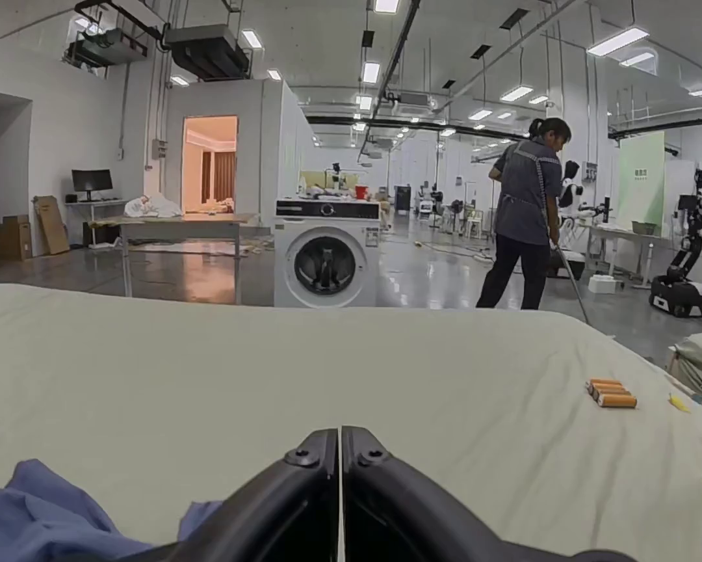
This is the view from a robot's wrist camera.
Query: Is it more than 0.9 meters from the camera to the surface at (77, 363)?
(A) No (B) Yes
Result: (A)
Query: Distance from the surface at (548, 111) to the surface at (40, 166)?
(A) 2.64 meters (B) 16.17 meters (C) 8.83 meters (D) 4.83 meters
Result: (C)
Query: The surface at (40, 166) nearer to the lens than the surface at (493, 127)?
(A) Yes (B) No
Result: (A)
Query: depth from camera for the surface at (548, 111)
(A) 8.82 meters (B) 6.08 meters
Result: (B)
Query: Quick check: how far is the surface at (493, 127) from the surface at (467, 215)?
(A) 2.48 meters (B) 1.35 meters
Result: (A)
